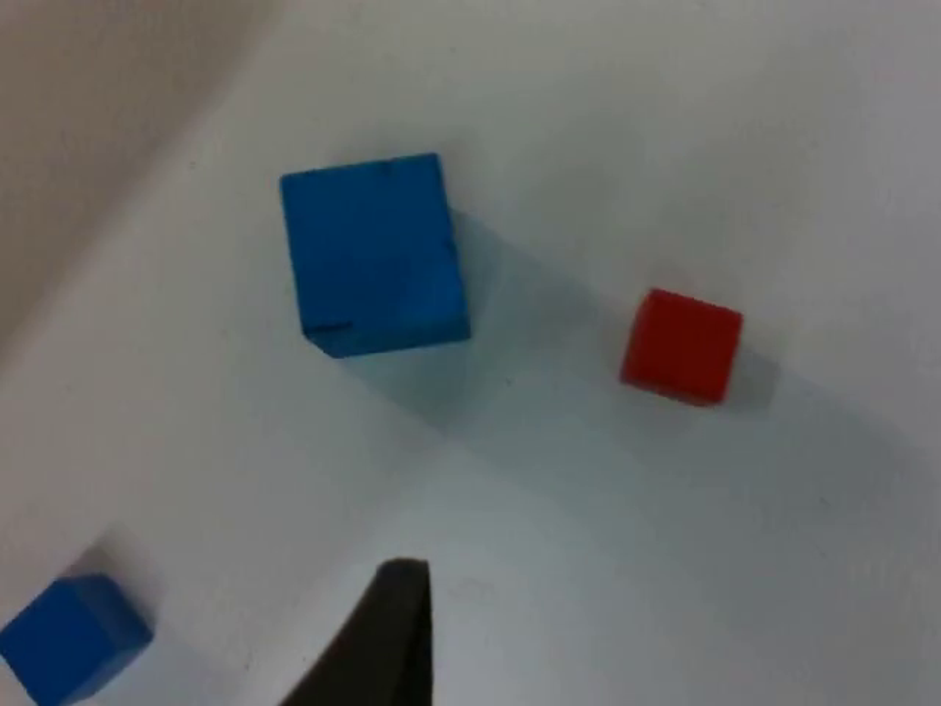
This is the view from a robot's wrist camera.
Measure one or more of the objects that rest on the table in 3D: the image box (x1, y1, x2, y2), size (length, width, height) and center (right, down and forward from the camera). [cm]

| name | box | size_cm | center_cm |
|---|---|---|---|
| blue cube | [281, 154, 470, 357] | [5.0, 4.7, 5.3] | [-2.8, -2.6, 28.5] |

